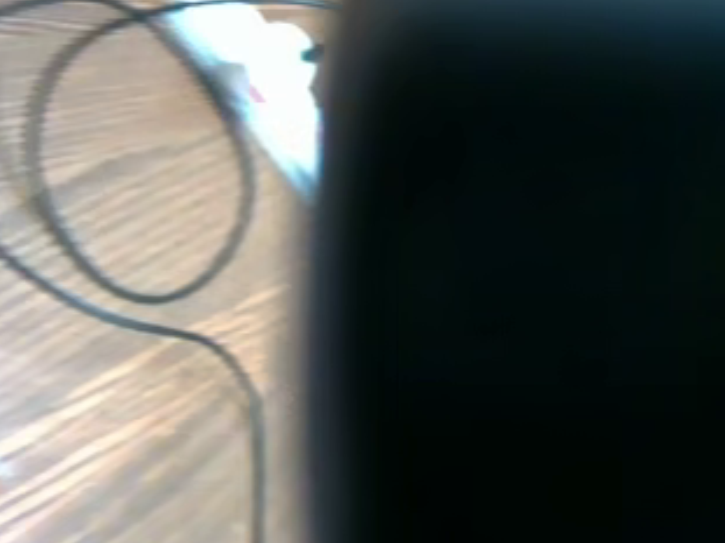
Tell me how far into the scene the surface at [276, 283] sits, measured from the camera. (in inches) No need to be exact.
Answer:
24
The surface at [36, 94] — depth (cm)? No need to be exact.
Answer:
46
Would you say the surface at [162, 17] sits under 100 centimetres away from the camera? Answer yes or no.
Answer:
Yes.
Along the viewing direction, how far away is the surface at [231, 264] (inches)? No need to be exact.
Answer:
22
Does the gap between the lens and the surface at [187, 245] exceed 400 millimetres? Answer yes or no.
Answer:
Yes.
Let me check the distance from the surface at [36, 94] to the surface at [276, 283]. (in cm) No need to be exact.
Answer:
22
